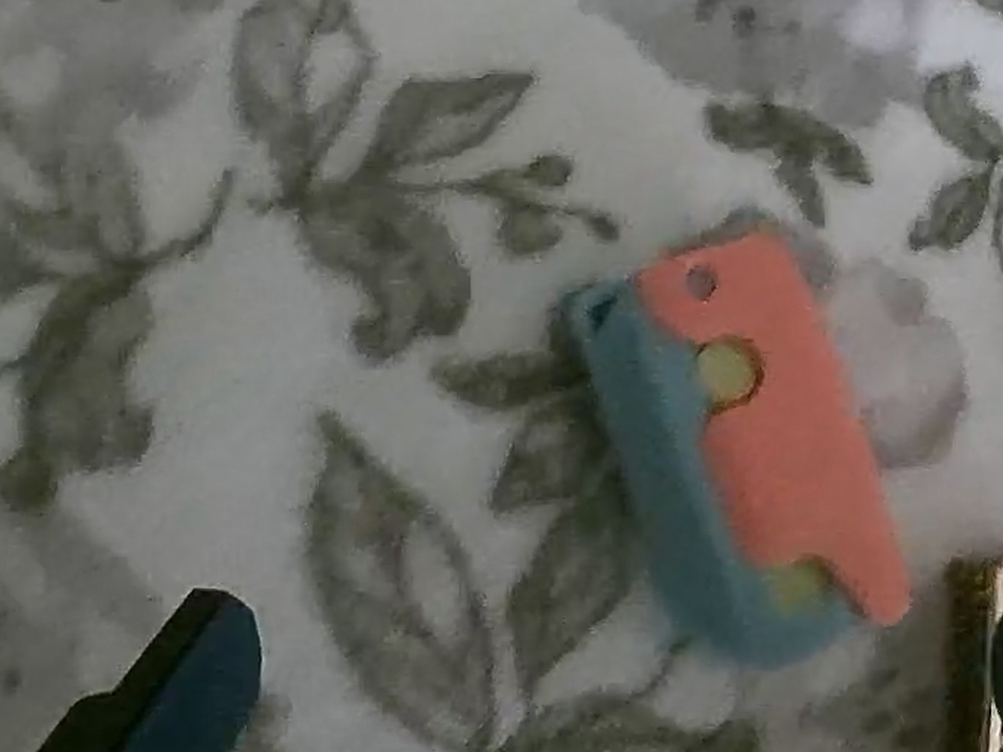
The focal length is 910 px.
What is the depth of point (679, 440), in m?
0.140
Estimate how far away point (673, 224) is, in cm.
16.6
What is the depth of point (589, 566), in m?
0.151
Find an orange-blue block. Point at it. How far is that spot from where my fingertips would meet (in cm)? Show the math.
Where the fingertips would meet: pixel (619, 581), depth ≈ 13.1 cm
Orange-blue block: pixel (744, 454), depth ≈ 14.1 cm
Forward = object depth - fingertip depth = 14.1 - 13.1 = 1.0 cm
Right of the fingertips ≈ 2.0 cm
Down from the fingertips ≈ -1.8 cm
Total distance = √(forward² + right² + down²) = √(1.0² + 2.0² + (-1.8)²) = 2.9 cm
